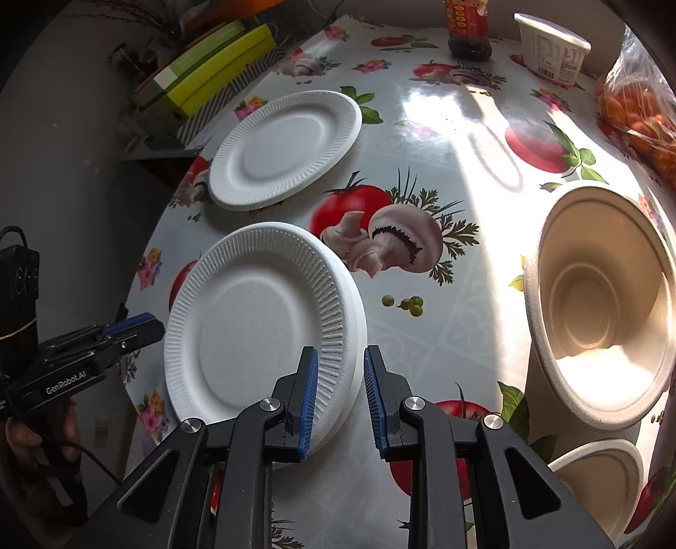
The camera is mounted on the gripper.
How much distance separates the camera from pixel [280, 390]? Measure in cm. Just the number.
9.1

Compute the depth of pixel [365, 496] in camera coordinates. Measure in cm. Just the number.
12.0

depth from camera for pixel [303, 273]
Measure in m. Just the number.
0.163

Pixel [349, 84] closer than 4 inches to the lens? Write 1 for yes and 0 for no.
0

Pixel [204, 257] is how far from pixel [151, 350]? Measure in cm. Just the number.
12.7

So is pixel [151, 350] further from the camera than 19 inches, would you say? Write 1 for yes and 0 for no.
0

